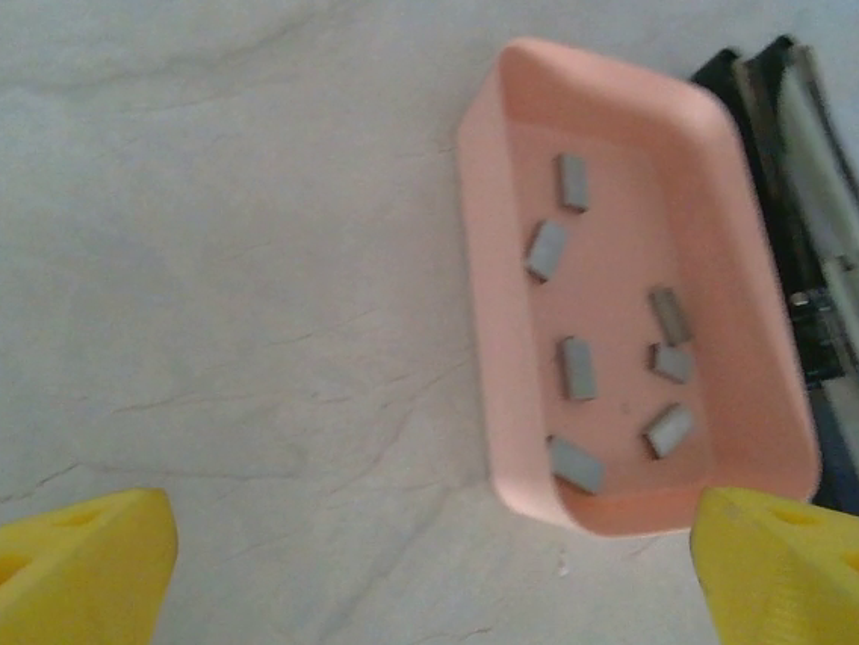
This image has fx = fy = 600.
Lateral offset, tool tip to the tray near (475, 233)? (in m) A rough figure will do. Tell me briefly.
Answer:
0.02 m to the right or so.
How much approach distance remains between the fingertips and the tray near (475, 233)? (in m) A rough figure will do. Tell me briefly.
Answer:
Close to 0.15 m.
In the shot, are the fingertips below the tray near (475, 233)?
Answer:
Yes.
